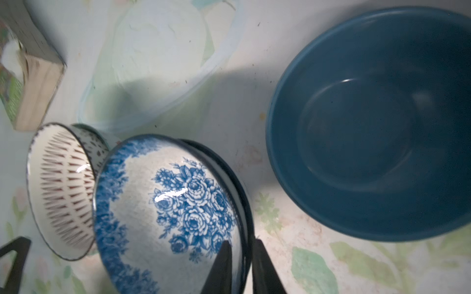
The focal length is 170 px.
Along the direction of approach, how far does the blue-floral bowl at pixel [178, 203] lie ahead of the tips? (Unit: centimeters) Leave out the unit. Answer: 4.3
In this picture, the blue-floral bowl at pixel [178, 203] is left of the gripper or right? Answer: left
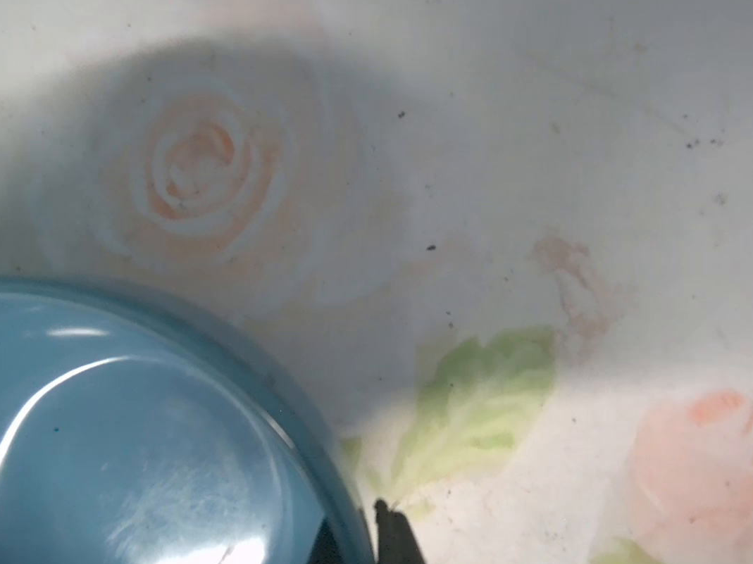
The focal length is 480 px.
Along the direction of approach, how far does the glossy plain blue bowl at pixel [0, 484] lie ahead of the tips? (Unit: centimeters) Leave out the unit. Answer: 1.7
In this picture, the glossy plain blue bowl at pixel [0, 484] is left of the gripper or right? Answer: left
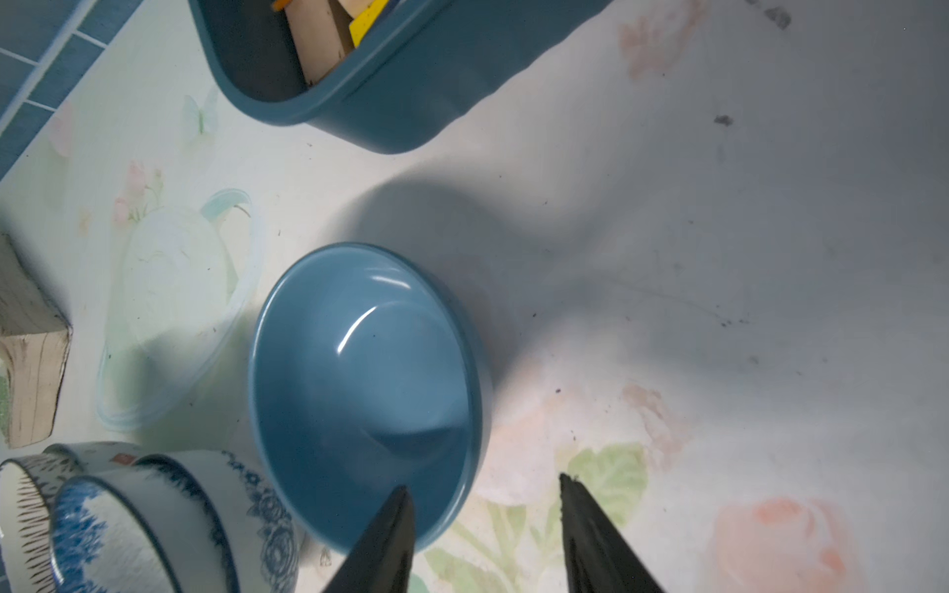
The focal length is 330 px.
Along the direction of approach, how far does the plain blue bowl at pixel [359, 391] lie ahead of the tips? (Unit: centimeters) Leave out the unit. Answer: 7.7
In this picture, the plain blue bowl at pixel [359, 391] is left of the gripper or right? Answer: left
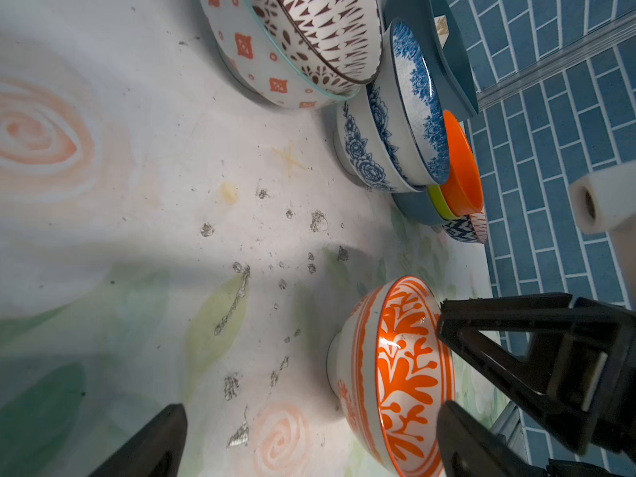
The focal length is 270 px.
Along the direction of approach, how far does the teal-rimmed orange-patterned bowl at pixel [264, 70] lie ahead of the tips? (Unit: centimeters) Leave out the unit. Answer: 9.8
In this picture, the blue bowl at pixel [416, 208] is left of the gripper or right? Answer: right
